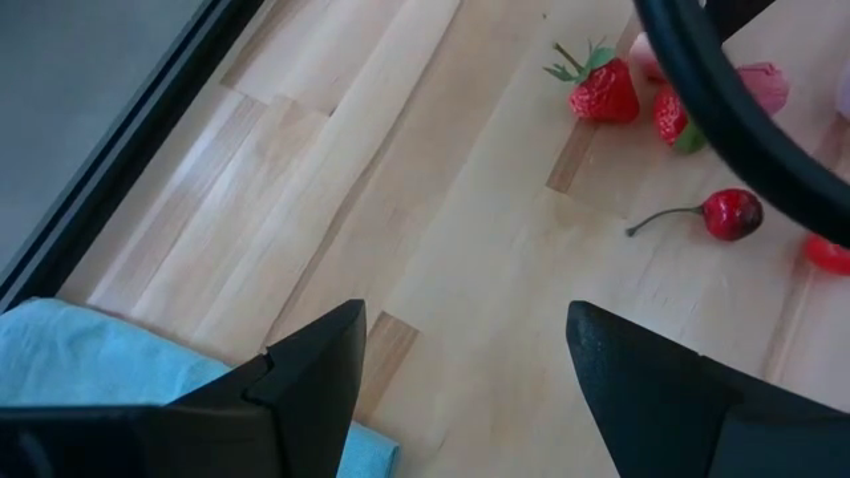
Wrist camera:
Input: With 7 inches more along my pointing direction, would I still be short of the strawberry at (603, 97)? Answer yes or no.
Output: No
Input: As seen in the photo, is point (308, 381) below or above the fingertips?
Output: Below
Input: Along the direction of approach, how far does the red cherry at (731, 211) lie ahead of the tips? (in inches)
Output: 3.3 inches
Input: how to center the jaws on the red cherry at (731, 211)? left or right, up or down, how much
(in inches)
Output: 4.8 inches to the right and 0.2 inches up
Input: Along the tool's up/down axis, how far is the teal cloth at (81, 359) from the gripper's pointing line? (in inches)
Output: 3.3 inches down
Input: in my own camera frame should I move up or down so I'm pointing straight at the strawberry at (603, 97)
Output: Up
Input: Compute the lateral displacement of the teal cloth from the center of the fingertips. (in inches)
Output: 7.9 inches to the left
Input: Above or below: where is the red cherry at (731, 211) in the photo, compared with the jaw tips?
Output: Above
